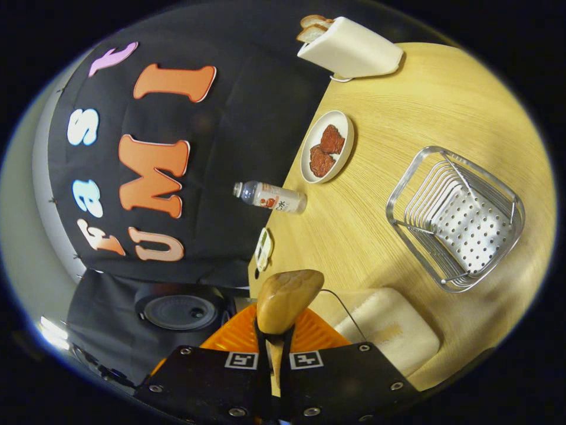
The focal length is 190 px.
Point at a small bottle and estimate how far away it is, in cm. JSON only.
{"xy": [264, 195], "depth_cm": 44.5}
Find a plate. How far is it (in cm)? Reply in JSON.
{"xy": [335, 117], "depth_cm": 37.6}
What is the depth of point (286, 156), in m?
0.65
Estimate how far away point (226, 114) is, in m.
0.53
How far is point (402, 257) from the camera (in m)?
0.19
